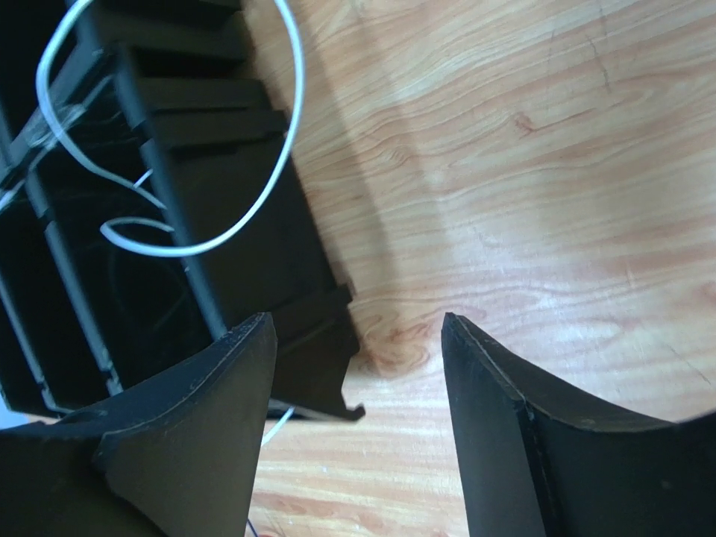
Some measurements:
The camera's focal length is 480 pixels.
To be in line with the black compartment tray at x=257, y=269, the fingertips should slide 4 cm to the left.
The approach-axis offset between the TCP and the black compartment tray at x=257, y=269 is 4 cm.
